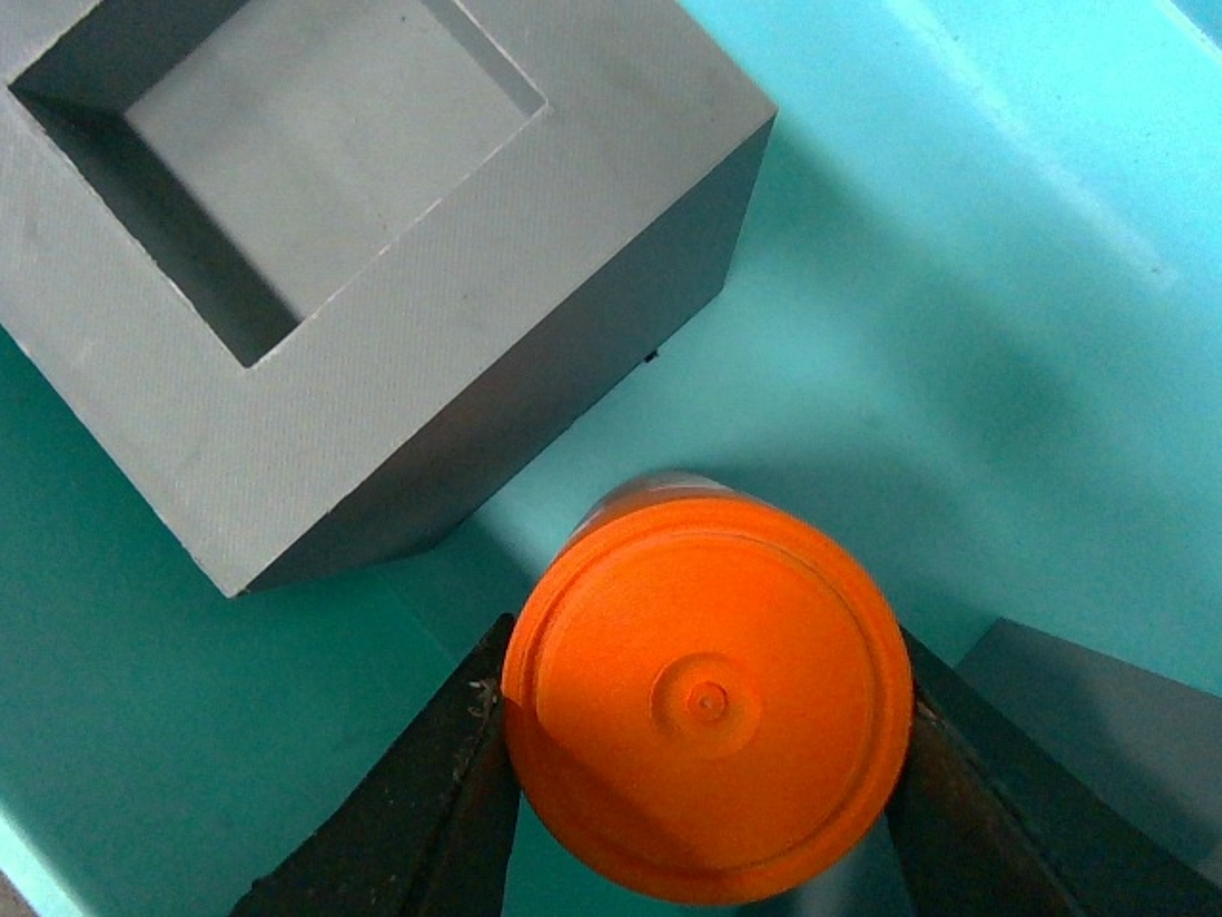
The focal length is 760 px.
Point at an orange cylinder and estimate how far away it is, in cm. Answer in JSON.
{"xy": [707, 679], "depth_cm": 8.4}
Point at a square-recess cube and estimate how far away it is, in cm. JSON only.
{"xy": [333, 253], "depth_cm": 10.7}
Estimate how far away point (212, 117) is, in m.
0.110
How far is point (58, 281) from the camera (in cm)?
9.5
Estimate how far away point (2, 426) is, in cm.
10.8
